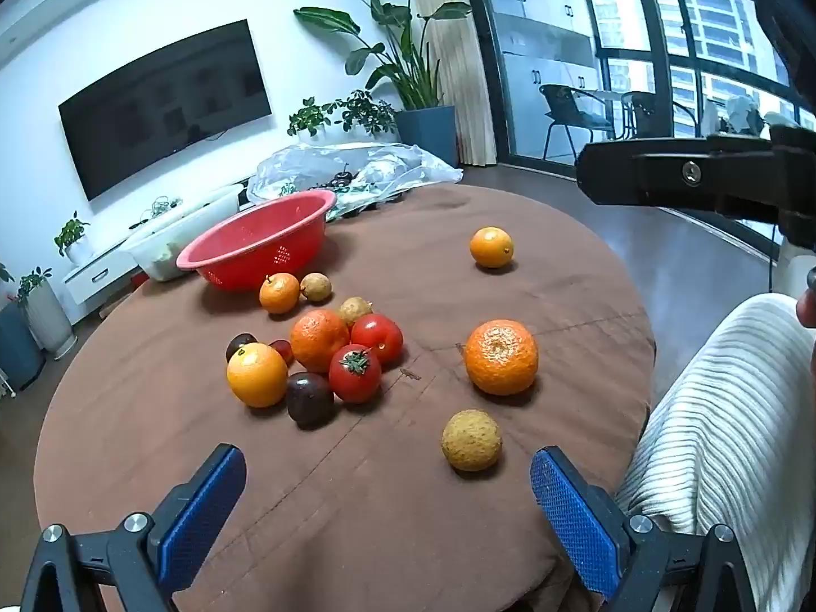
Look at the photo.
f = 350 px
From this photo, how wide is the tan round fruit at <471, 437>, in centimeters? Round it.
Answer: 3 centimeters.
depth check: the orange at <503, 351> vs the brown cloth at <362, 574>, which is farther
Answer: The orange.
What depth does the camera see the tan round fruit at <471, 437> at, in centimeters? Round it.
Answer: 14 centimeters.
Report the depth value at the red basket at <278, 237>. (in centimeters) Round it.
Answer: 29 centimeters.
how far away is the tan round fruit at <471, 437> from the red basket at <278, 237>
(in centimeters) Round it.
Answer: 24 centimeters.
